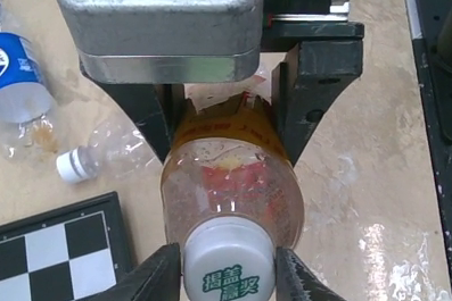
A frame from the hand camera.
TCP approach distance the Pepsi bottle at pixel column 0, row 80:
27.4 centimeters.
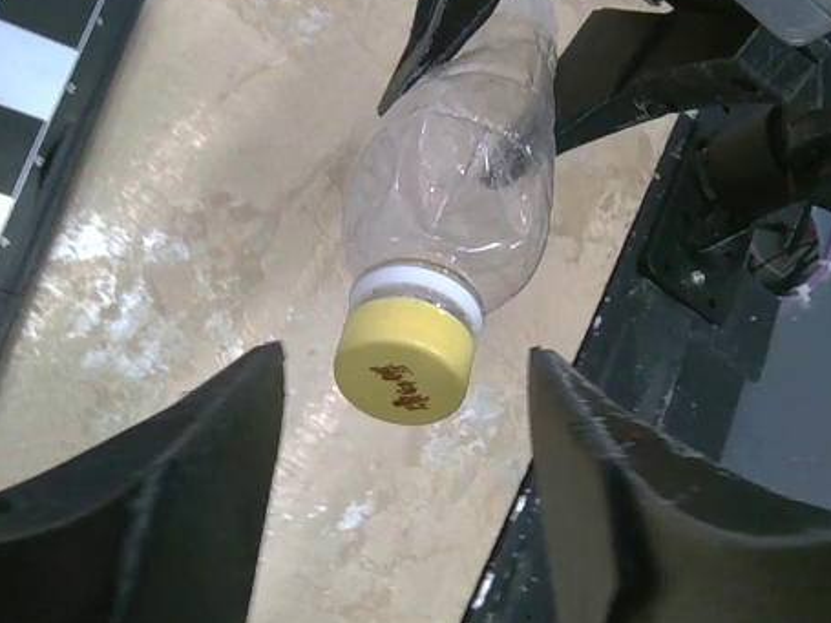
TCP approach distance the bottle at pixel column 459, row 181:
4.6 centimeters.
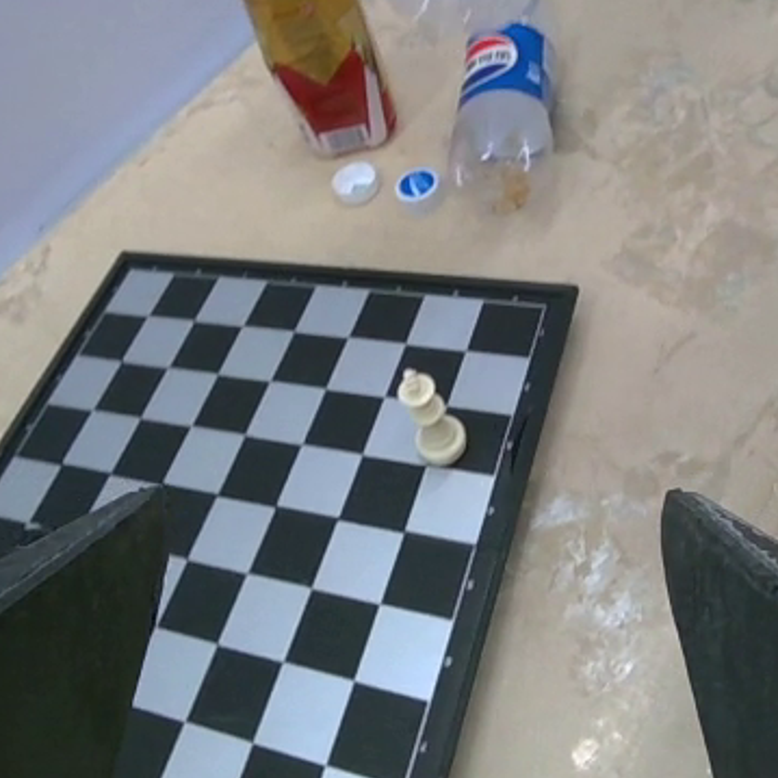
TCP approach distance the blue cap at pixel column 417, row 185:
37.8 centimeters.
